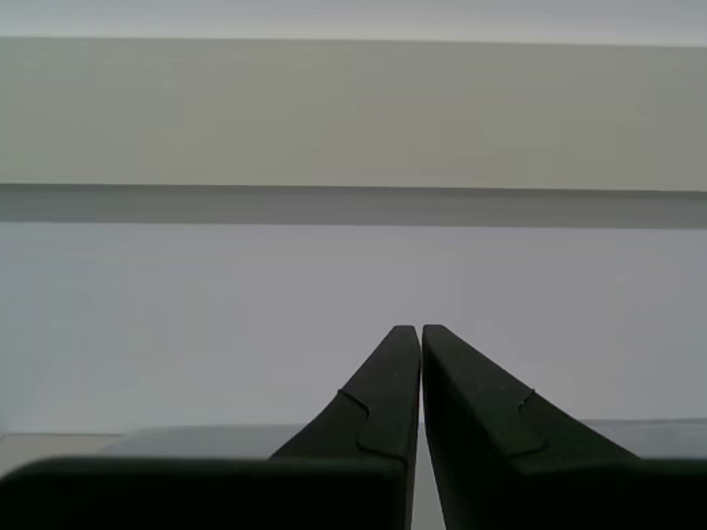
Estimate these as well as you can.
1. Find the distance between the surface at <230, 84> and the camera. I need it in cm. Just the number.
42.5
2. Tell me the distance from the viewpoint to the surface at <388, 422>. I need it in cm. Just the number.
6.4
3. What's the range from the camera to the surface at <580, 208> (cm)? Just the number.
49.9
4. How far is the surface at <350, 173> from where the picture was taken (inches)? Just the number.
17.7
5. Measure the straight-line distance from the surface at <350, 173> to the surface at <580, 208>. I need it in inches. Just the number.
8.9
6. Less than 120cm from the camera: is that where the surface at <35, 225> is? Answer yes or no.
yes
